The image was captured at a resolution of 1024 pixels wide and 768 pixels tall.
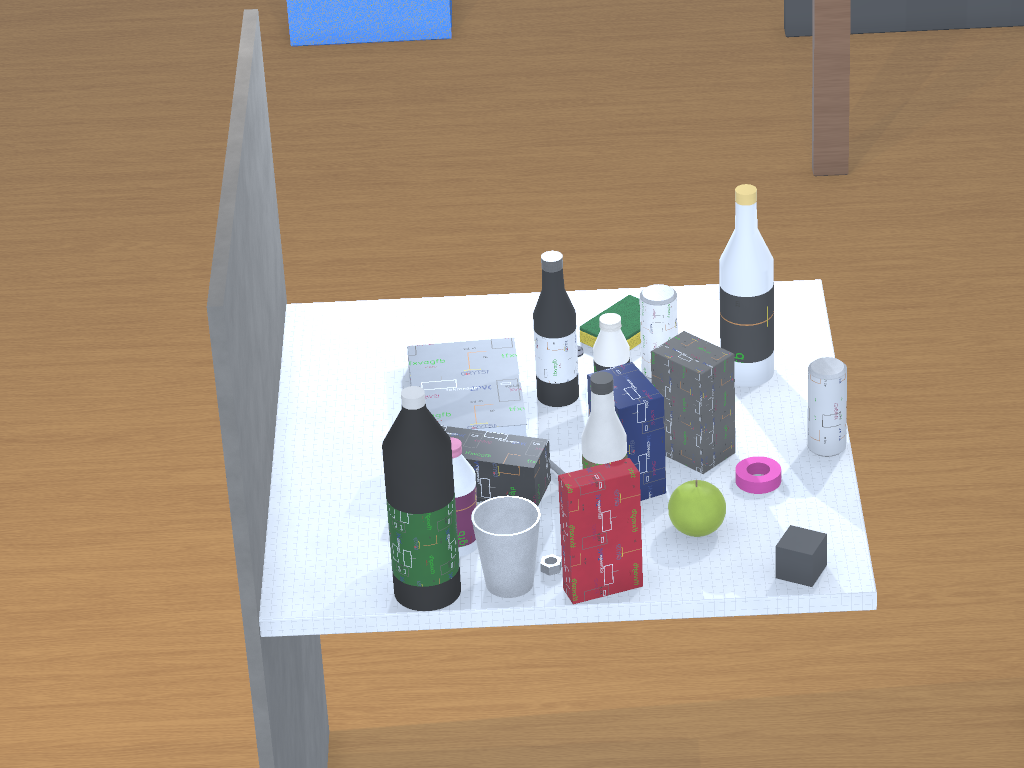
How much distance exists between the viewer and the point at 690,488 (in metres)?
4.29

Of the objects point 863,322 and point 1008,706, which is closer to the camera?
point 1008,706

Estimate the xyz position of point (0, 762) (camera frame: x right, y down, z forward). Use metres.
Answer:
(-0.835, 0.618, 5.305)

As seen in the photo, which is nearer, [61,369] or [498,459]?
[498,459]

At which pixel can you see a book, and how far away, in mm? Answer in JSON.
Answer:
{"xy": [471, 384], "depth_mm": 4593}

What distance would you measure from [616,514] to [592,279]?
7.729ft

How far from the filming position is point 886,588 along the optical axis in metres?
5.59

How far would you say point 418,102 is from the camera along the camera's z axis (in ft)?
23.43

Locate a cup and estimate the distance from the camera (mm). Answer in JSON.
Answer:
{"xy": [507, 543], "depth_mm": 4167}

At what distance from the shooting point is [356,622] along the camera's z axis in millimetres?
4219

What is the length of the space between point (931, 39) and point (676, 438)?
119.63 inches

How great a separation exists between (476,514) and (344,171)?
277.5 centimetres

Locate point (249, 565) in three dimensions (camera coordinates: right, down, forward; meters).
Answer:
(-0.336, 0.232, 4.155)

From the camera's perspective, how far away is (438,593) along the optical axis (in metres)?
4.20

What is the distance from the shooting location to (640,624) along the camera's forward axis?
217.90 inches

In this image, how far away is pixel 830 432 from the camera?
443.9 cm

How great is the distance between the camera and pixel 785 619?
18.135 ft

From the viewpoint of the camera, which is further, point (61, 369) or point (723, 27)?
point (723, 27)

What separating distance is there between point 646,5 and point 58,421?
2.01 meters
